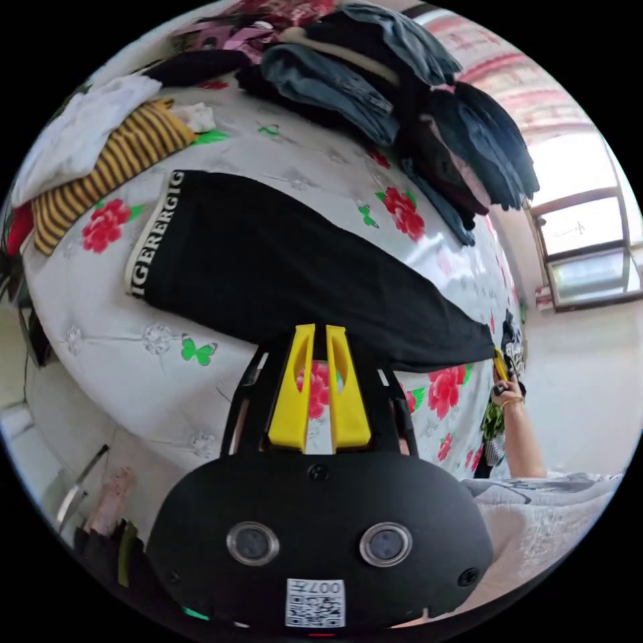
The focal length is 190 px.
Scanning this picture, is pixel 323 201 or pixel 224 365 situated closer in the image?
pixel 224 365

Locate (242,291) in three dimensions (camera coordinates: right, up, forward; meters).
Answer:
(-0.090, 0.039, 0.196)

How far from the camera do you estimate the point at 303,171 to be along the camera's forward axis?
0.24m

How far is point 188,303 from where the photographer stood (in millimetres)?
161

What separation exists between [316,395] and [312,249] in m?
0.19

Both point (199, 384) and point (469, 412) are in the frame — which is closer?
point (199, 384)

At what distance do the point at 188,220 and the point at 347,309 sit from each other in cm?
23.7

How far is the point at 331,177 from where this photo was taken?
0.888 ft

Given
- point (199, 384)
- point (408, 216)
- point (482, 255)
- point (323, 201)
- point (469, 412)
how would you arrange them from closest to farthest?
point (199, 384), point (323, 201), point (408, 216), point (469, 412), point (482, 255)

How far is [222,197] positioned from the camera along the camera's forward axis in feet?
0.61

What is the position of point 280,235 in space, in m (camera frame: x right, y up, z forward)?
(-0.055, 0.117, 0.223)

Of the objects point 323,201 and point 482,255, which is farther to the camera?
point 482,255

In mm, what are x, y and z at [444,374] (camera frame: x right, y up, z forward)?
(270, -105, 366)

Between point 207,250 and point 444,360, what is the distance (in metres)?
0.45

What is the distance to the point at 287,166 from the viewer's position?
231 millimetres

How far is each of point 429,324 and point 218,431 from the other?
1.261 feet

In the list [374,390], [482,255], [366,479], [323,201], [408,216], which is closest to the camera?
[366,479]

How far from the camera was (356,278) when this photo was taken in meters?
0.27

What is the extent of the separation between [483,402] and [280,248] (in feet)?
2.72

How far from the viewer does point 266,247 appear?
0.21 meters

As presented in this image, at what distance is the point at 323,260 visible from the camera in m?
0.25

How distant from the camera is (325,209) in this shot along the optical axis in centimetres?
25.6

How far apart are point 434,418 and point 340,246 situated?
0.39 metres
